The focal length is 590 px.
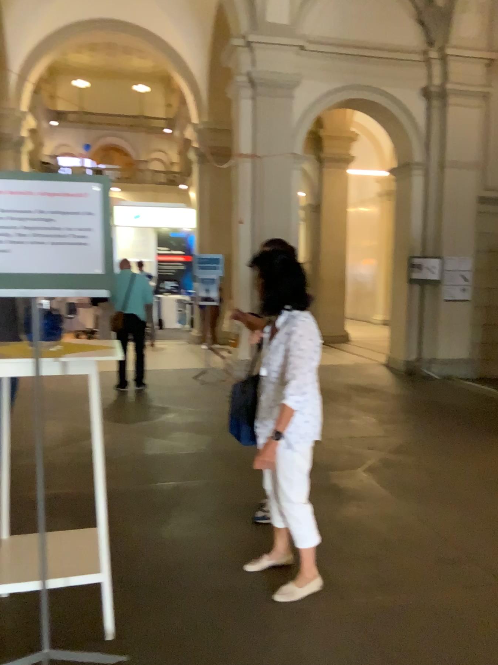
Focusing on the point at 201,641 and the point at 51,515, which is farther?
the point at 51,515

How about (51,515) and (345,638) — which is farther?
(51,515)

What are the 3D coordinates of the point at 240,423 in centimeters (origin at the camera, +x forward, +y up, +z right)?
(287, -45, -4)

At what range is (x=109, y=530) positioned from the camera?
3.42 meters

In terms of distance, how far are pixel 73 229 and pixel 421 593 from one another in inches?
88.5

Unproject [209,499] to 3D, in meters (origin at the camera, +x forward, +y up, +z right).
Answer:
(3.93, -1.11, -0.26)

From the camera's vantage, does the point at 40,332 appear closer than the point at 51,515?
Yes

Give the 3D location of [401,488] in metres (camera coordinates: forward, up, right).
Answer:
(4.13, -1.09, 1.07)

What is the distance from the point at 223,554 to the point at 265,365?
1106 millimetres

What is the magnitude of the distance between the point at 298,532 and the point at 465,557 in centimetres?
101

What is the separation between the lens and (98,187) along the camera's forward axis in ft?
6.41

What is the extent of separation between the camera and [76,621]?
2504 millimetres

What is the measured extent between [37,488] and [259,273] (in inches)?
49.4

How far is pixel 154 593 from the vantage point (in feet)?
8.98

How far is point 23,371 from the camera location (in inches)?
90.4

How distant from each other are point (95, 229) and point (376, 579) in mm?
2134

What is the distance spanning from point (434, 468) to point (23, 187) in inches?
147

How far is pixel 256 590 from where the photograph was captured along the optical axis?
2744 millimetres

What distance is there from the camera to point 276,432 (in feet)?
8.64

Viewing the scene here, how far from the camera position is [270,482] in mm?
2881

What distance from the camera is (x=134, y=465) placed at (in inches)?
184
